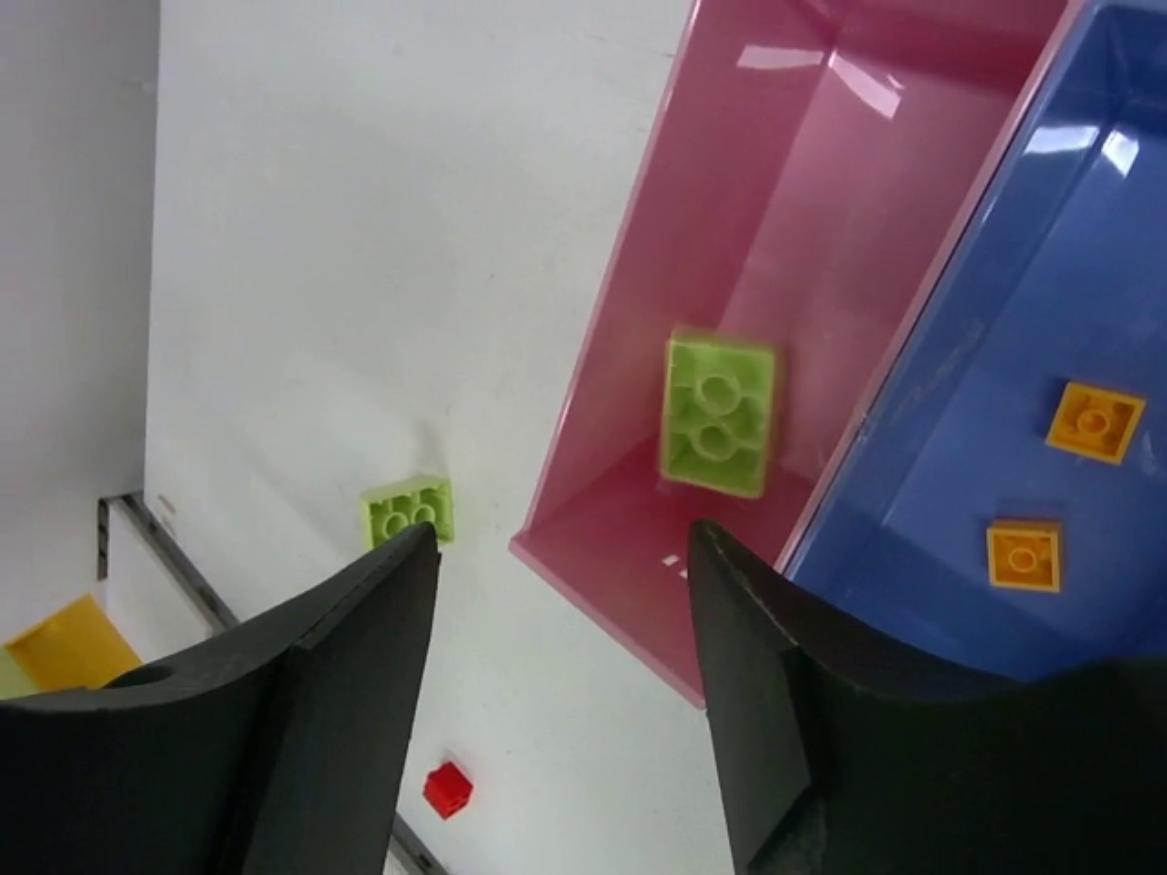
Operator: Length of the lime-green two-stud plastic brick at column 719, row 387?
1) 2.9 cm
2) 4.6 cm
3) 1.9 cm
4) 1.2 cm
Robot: 2
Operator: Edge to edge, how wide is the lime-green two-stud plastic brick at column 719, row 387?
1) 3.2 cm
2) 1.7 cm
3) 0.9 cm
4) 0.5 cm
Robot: 1
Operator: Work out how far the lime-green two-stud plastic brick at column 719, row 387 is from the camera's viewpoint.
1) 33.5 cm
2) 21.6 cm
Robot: 2
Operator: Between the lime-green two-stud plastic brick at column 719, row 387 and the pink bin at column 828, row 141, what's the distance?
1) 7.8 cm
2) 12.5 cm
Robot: 1
